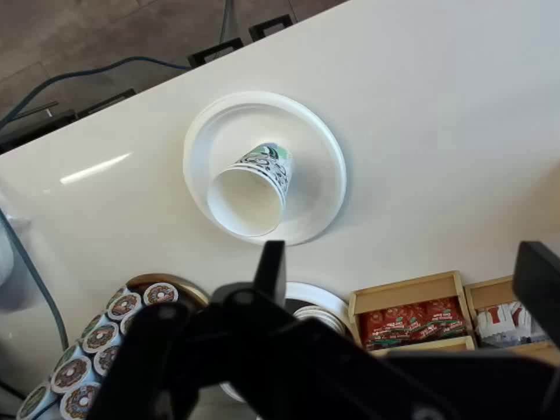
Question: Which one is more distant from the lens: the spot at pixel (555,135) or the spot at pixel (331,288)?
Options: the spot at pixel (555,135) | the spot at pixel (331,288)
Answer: the spot at pixel (331,288)

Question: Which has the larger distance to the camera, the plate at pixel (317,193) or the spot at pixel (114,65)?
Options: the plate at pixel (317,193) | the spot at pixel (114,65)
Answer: the spot at pixel (114,65)

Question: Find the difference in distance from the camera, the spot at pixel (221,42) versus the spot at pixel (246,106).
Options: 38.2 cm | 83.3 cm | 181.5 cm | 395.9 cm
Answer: 83.3 cm

